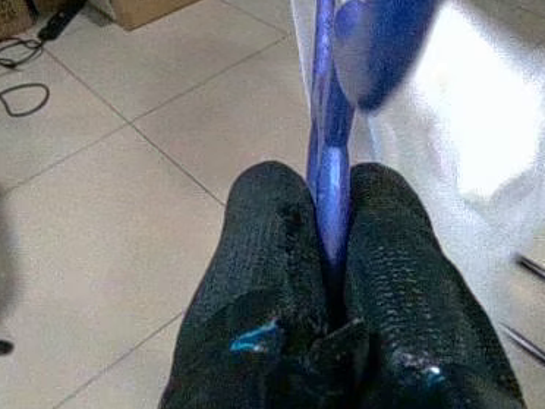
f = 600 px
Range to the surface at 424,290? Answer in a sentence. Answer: The surface at 424,290 lies at roughly 6.7 centimeters from the camera.
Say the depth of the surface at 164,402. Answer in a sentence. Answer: The range from the camera to the surface at 164,402 is 6.4 centimeters.
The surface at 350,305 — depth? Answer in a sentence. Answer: From the lens, the surface at 350,305 is about 6.9 centimeters away.
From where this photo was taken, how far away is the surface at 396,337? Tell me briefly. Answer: The surface at 396,337 is at a depth of 6.4 centimeters.
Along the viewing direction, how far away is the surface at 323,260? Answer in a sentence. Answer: The distance between the camera and the surface at 323,260 comes out to 7.0 centimeters.
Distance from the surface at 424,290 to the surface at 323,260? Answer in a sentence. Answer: The actual distance between the surface at 323,260 and the surface at 424,290 is close to 1.2 centimeters.
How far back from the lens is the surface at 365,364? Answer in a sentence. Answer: The picture puts the surface at 365,364 at a depth of 6.3 centimeters.
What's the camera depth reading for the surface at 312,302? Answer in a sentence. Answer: From where the picture was taken, the surface at 312,302 is about 6.2 centimeters away.
